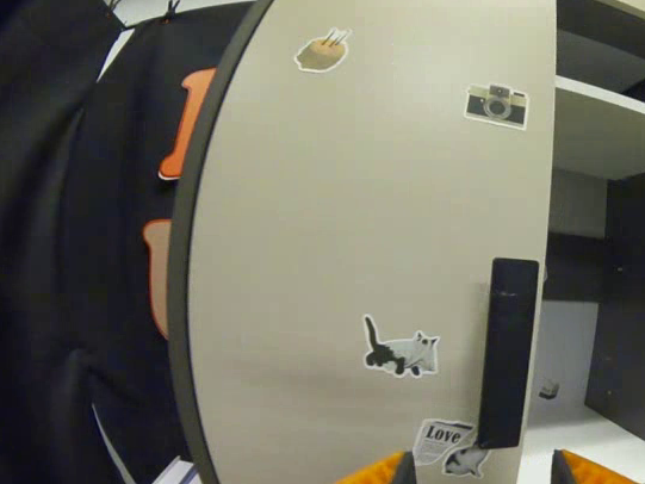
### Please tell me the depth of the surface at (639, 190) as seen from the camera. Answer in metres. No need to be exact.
0.41

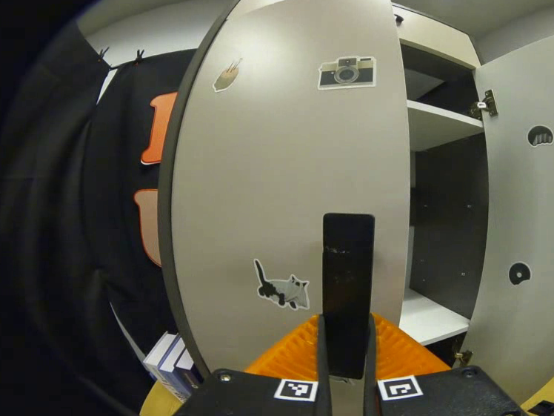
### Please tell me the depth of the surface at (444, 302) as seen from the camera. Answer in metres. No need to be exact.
0.42

